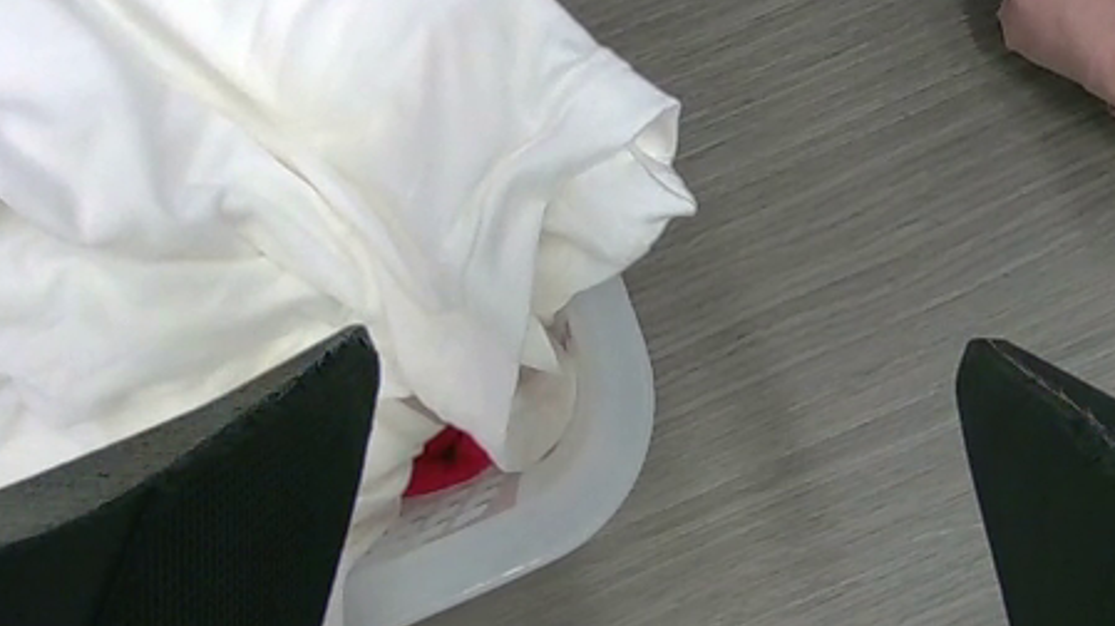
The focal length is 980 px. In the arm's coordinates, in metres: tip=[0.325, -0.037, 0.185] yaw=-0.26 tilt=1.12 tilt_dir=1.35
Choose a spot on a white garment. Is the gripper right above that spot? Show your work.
White garment: at (217, 130)
Spot straight below the gripper: (719, 419)
Gap right in the image ≈ -0.104 m
Gap up in the image ≈ 0.055 m
Image right, in the arm's axes = (cos(yaw), sin(yaw)) = (cos(-0.26), sin(-0.26)) = (0.966, -0.257)
Image up, in the arm's axes = (-sin(yaw), cos(yaw)) = (0.257, 0.966)
Move = gap right × image right + gap up × image up = -0.104 × (0.966, -0.257) + 0.055 × (0.257, 0.966) = (-0.086, 0.080) m
Target = tip + move = (0.325, -0.037) + (-0.086, 0.080) = (0.239, 0.043) m
Distance to move = √((-0.086)² + 0.080²) = 0.117 m
Lined up (within 0.02 m)? 0.117 ≥ 0.02, so no
